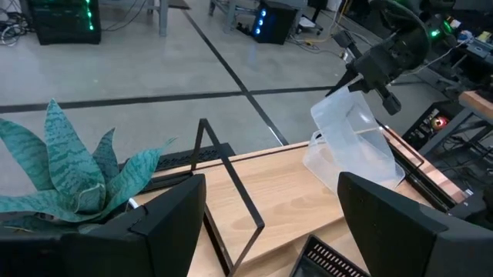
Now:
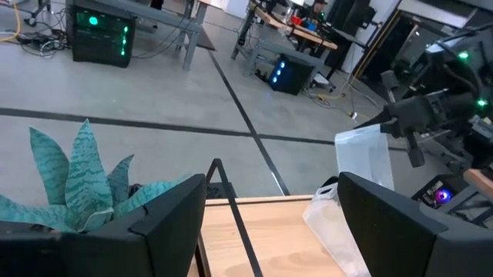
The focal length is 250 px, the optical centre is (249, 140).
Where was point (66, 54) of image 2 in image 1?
[31, 38]
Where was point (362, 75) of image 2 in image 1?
[349, 11]
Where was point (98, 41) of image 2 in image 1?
[60, 19]
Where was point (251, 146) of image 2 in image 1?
[244, 104]
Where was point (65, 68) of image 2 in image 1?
[33, 54]
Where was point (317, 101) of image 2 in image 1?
[306, 47]
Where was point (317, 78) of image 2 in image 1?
[302, 22]
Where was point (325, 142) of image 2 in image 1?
[319, 88]
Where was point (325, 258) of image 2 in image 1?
[328, 198]
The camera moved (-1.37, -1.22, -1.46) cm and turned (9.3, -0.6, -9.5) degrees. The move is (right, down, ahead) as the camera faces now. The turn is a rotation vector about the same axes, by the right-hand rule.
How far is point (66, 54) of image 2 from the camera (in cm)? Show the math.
In image 1: (31, 38)
Lens distortion: small
Corrected for the turn = (31, 38) rotated by (-9.3, 0.6, 9.5) degrees = (64, 52)
Disparity in x = 64 − 66 = -2 px, too small to triangulate
Depth ≈ 228.2 cm
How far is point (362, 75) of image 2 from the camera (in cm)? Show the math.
In image 1: (349, 11)
Lens distortion: small
Corrected for the turn = (349, 11) rotated by (-9.3, 0.6, 9.5) degrees = (361, 75)
Disparity in x = 361 − 362 = -1 px, too small to triangulate
Depth ≈ 539.3 cm
